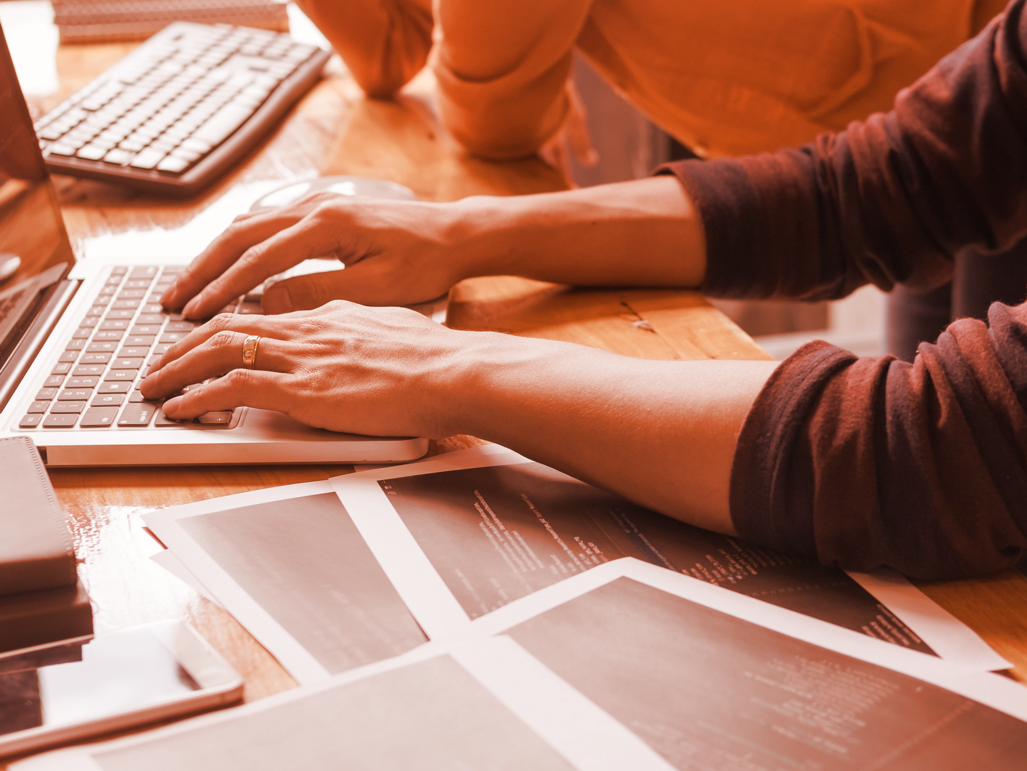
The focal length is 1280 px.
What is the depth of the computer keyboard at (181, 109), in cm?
129.1
